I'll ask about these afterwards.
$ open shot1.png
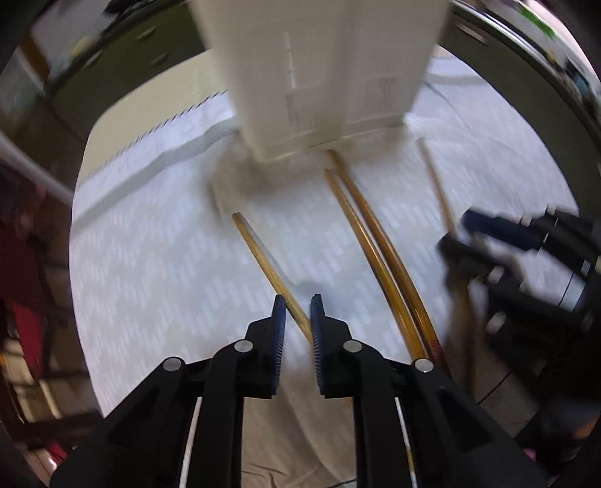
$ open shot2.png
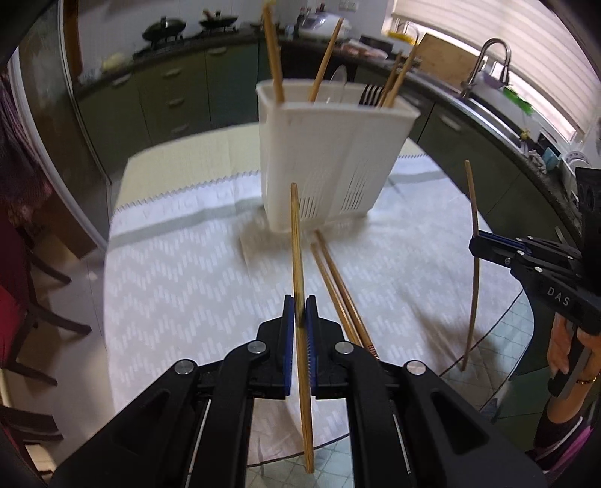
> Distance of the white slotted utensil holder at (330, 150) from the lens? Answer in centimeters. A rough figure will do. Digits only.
18
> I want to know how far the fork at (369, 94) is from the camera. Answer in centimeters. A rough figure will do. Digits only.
20
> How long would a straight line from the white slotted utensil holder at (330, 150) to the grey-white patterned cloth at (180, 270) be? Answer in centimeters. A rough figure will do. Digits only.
20
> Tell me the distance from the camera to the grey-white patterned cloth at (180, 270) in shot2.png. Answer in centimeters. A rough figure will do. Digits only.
23
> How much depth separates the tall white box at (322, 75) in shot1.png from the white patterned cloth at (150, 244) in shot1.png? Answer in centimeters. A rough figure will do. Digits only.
5
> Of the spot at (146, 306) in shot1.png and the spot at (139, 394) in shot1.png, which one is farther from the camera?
spot at (146, 306) in shot1.png
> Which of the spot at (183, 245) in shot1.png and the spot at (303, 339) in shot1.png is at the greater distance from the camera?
spot at (183, 245) in shot1.png
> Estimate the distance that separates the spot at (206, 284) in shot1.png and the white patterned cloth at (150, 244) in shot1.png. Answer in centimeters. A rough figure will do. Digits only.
6
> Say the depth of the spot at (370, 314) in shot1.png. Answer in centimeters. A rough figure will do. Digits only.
12
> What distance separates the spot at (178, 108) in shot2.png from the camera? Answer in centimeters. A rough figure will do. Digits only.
121
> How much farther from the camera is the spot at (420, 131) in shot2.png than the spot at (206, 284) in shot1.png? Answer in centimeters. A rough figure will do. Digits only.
62
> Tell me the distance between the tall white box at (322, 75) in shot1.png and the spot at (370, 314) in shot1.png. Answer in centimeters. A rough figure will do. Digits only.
12
